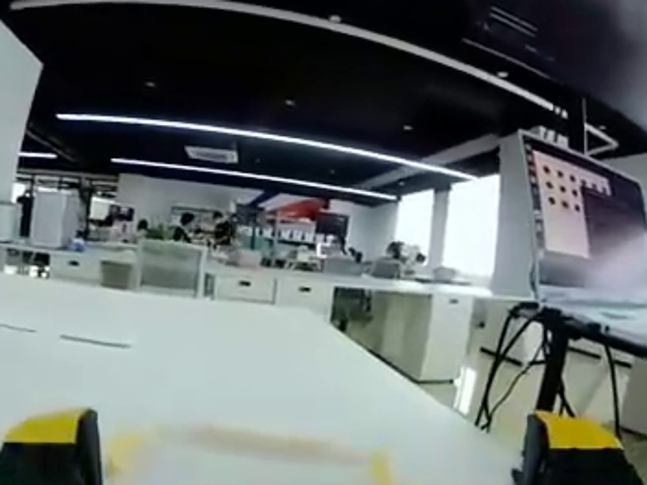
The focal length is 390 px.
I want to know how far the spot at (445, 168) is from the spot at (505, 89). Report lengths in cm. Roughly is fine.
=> About 204 cm.
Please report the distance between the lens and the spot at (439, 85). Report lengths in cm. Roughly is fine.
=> Depth: 362 cm.
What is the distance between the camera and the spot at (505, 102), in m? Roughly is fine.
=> 3.70 m from the camera.
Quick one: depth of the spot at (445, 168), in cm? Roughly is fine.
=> Maybe 526 cm.
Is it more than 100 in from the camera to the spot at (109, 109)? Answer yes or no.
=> Yes.
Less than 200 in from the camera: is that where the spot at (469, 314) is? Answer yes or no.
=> Yes.
